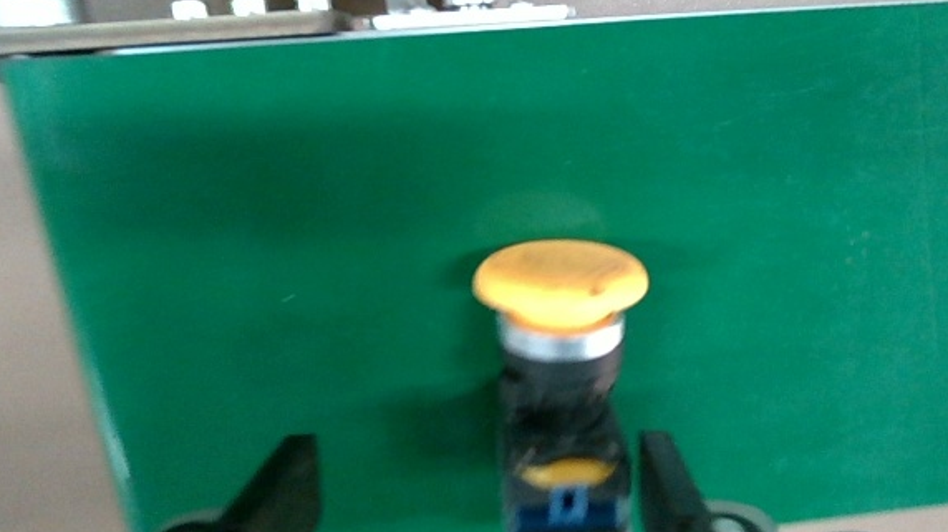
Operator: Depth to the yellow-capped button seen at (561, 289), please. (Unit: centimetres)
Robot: 14 cm, roughly.
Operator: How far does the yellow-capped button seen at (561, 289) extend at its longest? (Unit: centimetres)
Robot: 4 cm, roughly.
